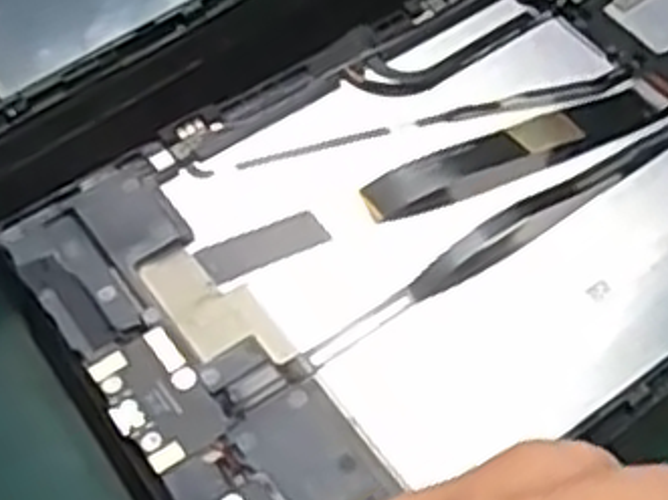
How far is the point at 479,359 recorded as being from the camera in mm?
306

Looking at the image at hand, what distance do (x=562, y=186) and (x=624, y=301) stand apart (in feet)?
0.133

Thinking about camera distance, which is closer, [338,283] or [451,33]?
[338,283]

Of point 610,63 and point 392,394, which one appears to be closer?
point 392,394

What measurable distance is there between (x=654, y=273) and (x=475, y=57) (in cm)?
9.5

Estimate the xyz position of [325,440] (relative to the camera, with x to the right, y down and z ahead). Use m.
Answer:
(-0.001, 0.045, 0.292)

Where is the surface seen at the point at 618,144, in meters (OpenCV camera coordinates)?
(0.083, -0.031, 0.341)

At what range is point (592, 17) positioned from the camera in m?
0.373

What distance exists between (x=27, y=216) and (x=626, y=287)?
0.163 metres

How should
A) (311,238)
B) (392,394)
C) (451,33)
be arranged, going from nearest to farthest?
1. (392,394)
2. (311,238)
3. (451,33)

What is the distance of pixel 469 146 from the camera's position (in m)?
0.341

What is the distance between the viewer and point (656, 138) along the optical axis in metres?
0.341

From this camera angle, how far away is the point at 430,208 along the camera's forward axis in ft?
1.097

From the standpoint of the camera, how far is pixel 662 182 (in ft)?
1.094

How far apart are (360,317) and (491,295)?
35mm

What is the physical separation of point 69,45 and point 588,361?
175 mm

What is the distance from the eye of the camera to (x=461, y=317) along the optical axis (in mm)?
314

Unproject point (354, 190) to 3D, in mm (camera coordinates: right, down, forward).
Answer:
(6, -17, 340)

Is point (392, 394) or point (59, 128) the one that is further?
point (59, 128)

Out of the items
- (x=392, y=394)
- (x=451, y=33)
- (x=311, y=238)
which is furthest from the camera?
(x=451, y=33)

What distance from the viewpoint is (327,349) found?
310mm

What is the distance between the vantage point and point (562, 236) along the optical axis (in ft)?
1.072
